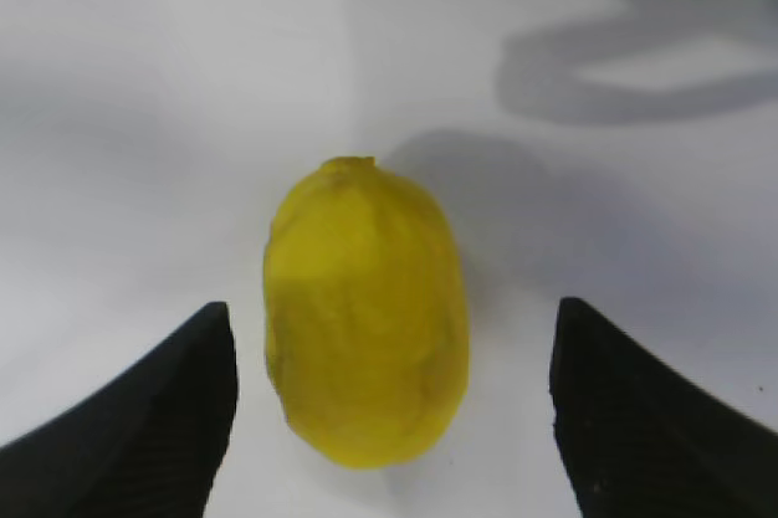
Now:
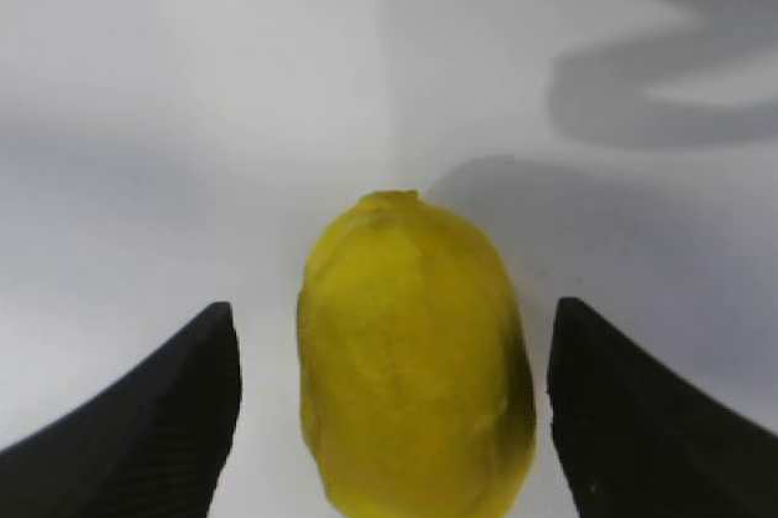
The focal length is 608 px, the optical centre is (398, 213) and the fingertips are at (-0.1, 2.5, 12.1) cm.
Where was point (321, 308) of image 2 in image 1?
[285, 259]
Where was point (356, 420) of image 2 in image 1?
[316, 353]
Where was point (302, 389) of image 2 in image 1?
[267, 327]
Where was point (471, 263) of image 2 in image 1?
[422, 222]
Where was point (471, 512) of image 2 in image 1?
[410, 432]
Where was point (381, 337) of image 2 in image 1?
[340, 283]
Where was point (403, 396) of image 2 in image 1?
[356, 333]
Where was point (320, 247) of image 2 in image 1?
[285, 205]
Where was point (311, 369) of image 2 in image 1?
[275, 311]
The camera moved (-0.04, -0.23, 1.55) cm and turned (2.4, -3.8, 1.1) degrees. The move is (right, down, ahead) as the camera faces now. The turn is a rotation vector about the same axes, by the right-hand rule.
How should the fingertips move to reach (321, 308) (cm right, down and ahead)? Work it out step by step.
Match in image 1: (285, 259)
Lens distortion: small
Without the rotation = (285, 259) rotated by (-2.4, 3.8, -1.1) degrees = (327, 286)
Shift in y = 286 - 308 = -22 px
Pixels from centre = 286 - 213 = 73 px
Depth = (focal length · move down - pixels from centre · move ahead) / shift = (608 · (-0.23) - 73 · 1.55) / (-22) = (-139.84 - 113.15) / (-22) = -252.99 / (-22) = 11.5 cm
Right of the camera = (x - centre x) · depth / focal length = (321 - 398) · 11.5 / 608 = -1.5 cm
Down from the camera = (y - centre y) · depth / focal length = (308 - 213) · 11.5 / 608 = 1.8 cm
Offset = (right, down, depth) - fingertips = (-1.5, 1.8, 11.5) - (-0.1, 2.5, 12.1) = (-1.4, -0.7, -0.6) cm
Between the fingers? yes
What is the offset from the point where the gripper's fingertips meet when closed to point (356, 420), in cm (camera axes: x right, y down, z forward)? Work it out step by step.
Match in image 1: (316, 353)
Lens distortion: small
Without the rotation = (316, 353) rotated by (-2.4, 3.8, -1.1) degrees = (359, 380)
Shift in y = 380 - 420 = -40 px
Pixels from centre = 380 - 213 = 167 px
Depth = (focal length · move down - pixels from centre · move ahead) / shift = (608 · (-0.23) - 167 · 1.55) / (-40) = (-139.84 - 258.85) / (-40) = -398.69 / (-40) = 10.0 cm
Right of the camera = (x - centre x) · depth / focal length = (356 - 398) · 10.0 / 608 = -0.7 cm
Down from the camera = (y - centre y) · depth / focal length = (420 - 213) · 10.0 / 608 = 3.4 cm
Offset = (right, down, depth) - fingertips = (-0.7, 3.4, 10.0) - (-0.1, 2.5, 12.1) = (-0.6, 0.9, -2.1) cm
Between the fingers? yes
